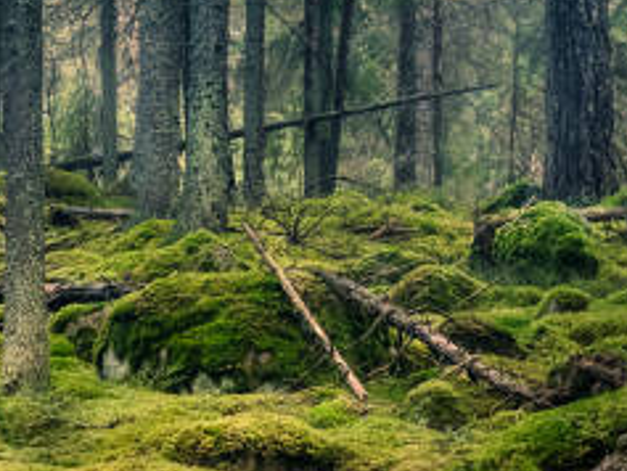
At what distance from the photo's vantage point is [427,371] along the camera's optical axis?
9.65 meters

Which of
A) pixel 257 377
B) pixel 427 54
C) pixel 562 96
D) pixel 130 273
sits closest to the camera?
pixel 257 377

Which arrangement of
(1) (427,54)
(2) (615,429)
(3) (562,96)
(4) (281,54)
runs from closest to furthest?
(2) (615,429), (3) (562,96), (4) (281,54), (1) (427,54)

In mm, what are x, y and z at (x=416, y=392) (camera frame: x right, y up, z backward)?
(740, -1141, -8798)

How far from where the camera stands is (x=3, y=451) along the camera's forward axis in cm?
773

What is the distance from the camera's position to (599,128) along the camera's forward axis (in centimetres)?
1592

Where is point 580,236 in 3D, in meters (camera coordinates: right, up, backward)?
(2.90, -0.01, -13.34)

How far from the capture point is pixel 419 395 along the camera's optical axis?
8768 mm

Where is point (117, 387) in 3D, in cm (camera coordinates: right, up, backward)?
(-155, -120, -942)

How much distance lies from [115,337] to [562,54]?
823cm

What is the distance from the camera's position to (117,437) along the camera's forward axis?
7.78 meters

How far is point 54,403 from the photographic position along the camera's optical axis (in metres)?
8.66

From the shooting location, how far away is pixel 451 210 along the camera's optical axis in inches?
851

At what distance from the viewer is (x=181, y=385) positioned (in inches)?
372

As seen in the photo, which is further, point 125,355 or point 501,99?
point 501,99

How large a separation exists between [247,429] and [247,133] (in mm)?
12238

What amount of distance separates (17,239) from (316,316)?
2717 millimetres

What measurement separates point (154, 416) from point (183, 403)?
43 cm

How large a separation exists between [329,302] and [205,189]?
3955 millimetres

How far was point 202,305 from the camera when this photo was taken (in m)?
9.97

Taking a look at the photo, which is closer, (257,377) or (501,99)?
(257,377)

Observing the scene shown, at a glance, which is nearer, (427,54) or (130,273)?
(130,273)

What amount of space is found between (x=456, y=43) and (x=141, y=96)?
17.2 m
